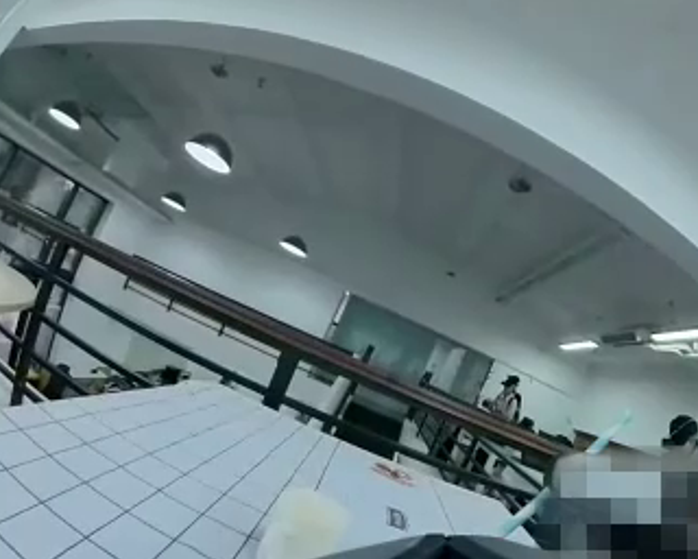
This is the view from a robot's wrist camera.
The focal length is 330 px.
range point (230, 492) to the cup located at (302, 531) = 0.21 m
distance camera to point (559, 175) = 1.34 m
3D distance between point (319, 470) and point (504, 125) = 1.45 m
real distance point (544, 171) to point (559, 175) = 0.07 m
farther target (point (504, 125), point (319, 470)) = point (504, 125)
closer to camera (point (563, 415) vs the cup located at (302, 531)) = the cup located at (302, 531)
point (544, 171) range from camera = 1.37 m
